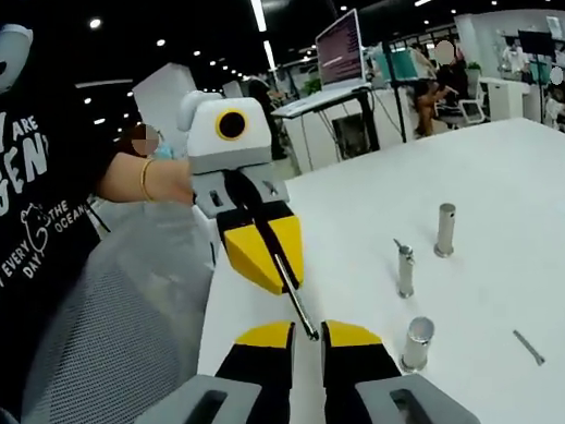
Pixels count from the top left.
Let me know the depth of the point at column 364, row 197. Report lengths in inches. 15.9 inches
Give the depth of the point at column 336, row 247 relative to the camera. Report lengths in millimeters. 317 millimeters
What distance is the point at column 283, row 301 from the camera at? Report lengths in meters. 0.267 meters
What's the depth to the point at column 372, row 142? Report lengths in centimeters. 81.6 centimeters
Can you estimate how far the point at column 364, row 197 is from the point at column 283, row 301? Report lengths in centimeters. 24.2 centimeters
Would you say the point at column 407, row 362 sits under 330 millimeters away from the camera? yes
